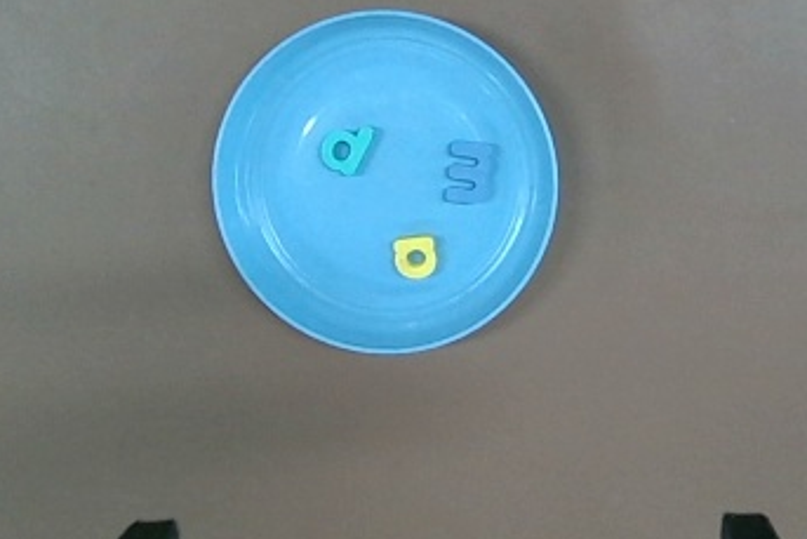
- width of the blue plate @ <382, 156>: 197 mm
